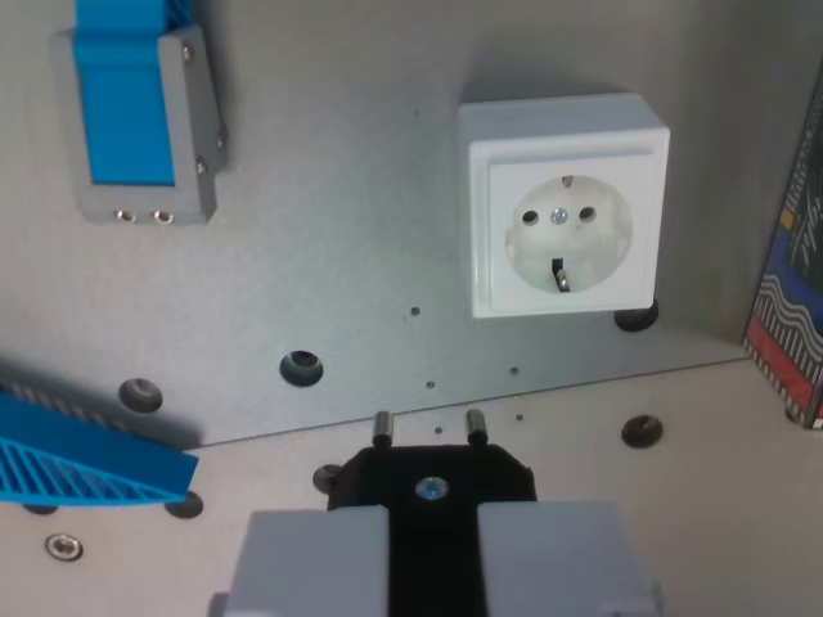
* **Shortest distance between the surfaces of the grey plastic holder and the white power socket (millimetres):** 83
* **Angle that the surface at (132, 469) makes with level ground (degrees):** 90
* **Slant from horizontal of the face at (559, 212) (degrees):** 12
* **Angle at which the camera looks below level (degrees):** 62
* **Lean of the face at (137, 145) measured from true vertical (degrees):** 87
